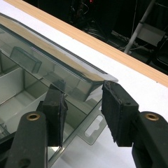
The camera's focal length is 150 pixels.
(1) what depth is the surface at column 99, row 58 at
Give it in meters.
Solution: 0.320 meters.
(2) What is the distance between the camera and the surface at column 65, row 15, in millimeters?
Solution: 1456 millimeters.
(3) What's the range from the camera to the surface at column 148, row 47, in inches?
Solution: 74.2 inches.
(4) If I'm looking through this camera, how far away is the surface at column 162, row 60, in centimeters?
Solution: 96.6 centimeters.
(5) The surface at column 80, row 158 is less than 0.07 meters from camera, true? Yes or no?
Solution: No.
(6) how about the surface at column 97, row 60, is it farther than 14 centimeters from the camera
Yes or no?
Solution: Yes.
